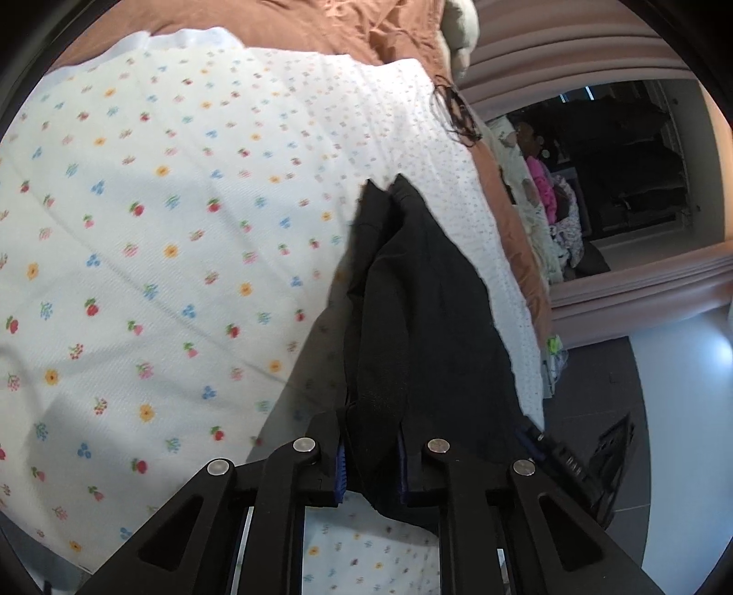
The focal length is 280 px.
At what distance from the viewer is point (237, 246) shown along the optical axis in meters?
0.14

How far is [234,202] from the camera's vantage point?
5.43 inches

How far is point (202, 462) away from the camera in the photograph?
0.10 meters

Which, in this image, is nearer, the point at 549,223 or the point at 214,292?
the point at 214,292

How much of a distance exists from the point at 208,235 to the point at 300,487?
124 mm

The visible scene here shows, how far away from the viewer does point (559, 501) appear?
0.05 meters

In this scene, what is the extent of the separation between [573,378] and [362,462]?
2184mm

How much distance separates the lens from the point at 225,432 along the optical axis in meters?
0.11

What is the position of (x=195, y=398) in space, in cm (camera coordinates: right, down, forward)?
(-7.7, 3.7, 10.7)

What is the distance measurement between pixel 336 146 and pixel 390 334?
0.21 meters

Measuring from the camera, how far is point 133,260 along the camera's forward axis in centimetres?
9.1

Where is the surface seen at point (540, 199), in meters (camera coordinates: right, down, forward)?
(1.040, -0.714, 1.355)

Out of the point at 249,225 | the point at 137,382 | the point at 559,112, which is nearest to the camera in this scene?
the point at 137,382

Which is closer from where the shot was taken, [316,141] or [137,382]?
[137,382]

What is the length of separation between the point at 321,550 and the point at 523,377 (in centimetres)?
74.2

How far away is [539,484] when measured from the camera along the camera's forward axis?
56 millimetres

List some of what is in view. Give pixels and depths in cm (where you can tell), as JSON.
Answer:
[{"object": "black garment", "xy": [412, 298]}, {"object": "flowered sheet", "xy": [161, 275], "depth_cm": 10.2}]

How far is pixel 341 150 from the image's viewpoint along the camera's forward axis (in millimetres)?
243
